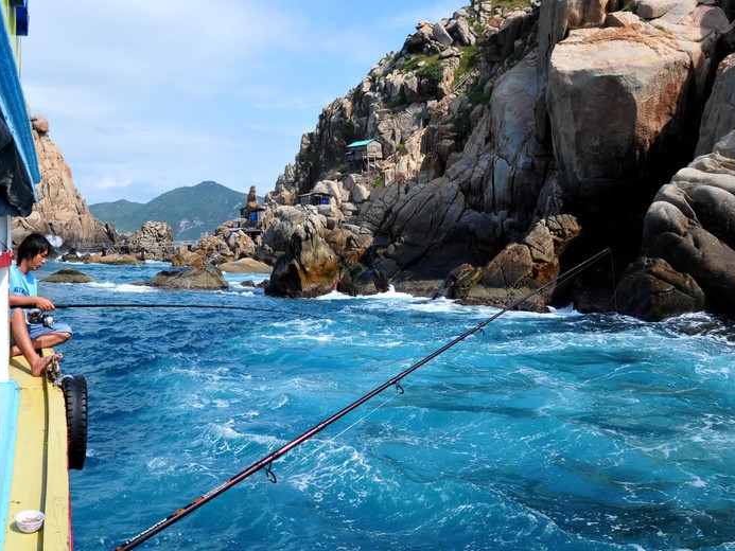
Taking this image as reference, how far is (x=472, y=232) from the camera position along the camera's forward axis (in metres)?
29.9

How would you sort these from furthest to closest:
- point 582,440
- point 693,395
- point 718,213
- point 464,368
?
point 718,213, point 464,368, point 693,395, point 582,440

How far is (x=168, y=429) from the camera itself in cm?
982

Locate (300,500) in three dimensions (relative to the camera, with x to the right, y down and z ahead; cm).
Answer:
(-79, 265, 731)

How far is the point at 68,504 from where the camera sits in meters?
3.66

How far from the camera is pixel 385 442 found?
30.1 ft

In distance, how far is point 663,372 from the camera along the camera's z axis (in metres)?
12.5

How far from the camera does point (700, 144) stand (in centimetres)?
2088

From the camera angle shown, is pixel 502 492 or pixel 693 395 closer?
pixel 502 492

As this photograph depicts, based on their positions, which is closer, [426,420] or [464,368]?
[426,420]

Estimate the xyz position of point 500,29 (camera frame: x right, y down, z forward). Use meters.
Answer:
(9.42, -17.52, 44.19)

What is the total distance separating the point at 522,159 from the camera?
2951 cm

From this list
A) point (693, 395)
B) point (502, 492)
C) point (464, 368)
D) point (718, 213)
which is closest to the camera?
point (502, 492)

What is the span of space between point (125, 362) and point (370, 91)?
219 feet

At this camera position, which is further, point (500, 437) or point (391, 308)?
point (391, 308)

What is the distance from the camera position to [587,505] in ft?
22.7

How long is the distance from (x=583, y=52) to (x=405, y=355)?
49.6ft

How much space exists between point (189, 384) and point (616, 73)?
18.2 meters

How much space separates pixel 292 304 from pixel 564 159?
41.3ft

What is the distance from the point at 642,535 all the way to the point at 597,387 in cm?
593

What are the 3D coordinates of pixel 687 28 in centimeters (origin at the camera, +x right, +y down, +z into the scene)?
(1227, -949, 2384)

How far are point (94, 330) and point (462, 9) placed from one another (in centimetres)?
6705

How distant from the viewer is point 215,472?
8.03 m
